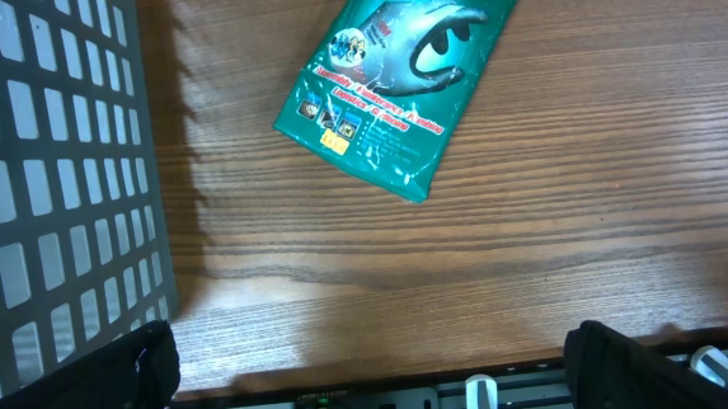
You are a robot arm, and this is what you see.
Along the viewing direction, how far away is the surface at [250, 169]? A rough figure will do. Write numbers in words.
thirty-six centimetres
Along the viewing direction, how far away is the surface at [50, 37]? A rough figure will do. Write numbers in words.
twenty-two centimetres
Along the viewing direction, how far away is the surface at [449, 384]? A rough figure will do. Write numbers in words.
thirty-five centimetres
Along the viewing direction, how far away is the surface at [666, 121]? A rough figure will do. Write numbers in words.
thirty-five centimetres
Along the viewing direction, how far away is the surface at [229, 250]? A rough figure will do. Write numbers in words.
thirty-seven centimetres
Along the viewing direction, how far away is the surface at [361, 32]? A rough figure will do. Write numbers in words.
thirty-three centimetres
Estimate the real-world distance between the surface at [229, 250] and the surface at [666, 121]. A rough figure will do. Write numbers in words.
forty centimetres
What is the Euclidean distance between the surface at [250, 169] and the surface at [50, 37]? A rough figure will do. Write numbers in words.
seventeen centimetres
